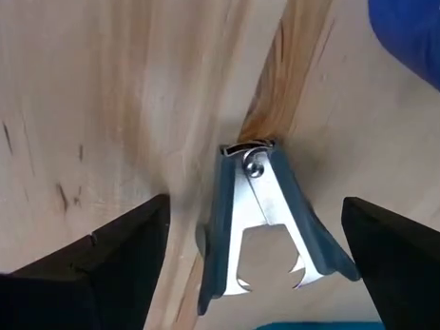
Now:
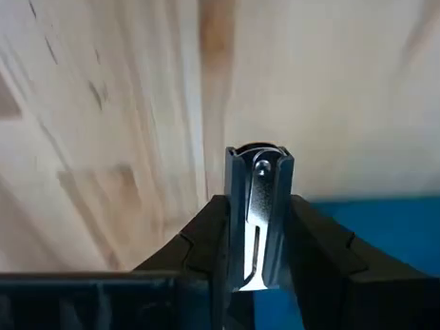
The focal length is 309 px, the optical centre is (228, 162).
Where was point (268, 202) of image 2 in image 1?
moved
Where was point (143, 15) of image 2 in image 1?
[165, 117]
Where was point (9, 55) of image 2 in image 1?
out of view
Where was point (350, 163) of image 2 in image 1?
[348, 287]
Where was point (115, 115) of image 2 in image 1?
[84, 223]
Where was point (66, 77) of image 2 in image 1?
[21, 172]
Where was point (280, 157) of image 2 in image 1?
moved
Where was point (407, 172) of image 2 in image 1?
hidden
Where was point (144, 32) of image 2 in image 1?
[160, 137]
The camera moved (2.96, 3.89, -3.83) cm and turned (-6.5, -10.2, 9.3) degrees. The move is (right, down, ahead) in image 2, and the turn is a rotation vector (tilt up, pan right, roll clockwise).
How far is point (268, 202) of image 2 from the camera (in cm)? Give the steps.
In image 1: it moved, so can't triangulate
Depth by eye ≈ 9.7 cm
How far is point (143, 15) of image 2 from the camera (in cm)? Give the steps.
In image 1: (165, 117)
Lens distortion: small
With the camera's turn undone = (165, 117) rotated by (6.5, 10.2, -9.3) degrees = (211, 88)
Shift in y = 88 − 15 = 73 px
Pixels from centre = 88 − 162 = -74 px
Depth = (focal length × move down − pixels from centre × move ahead) / shift = (309 × 3.89 − (-74) × (-3.83)) / 73 = (1202.01 − 283.42) / 73 = 918.59 / 73 = 12.6 cm
